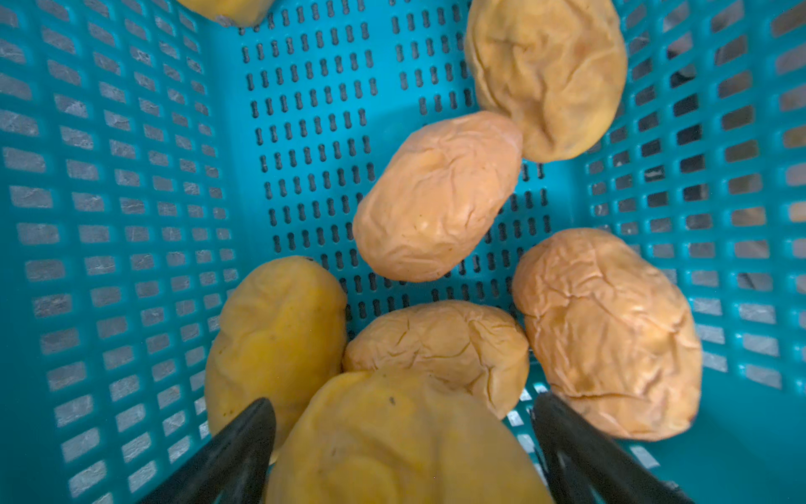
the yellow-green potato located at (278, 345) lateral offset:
Left: 5cm.
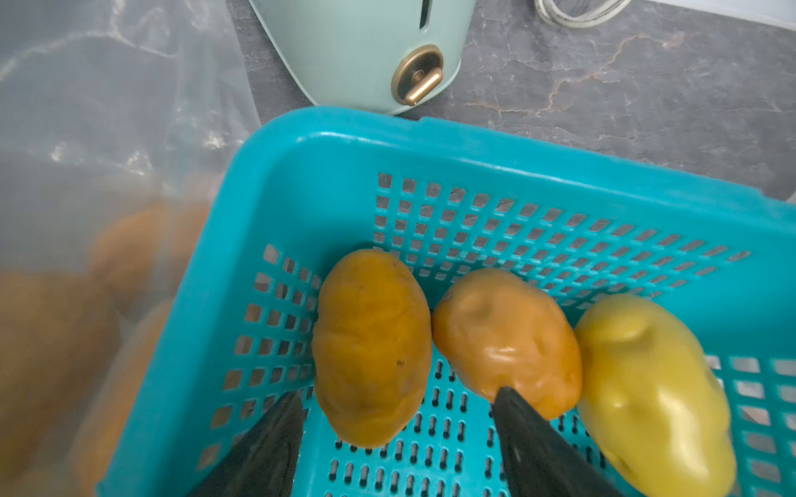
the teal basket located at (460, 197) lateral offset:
Right: 3cm.
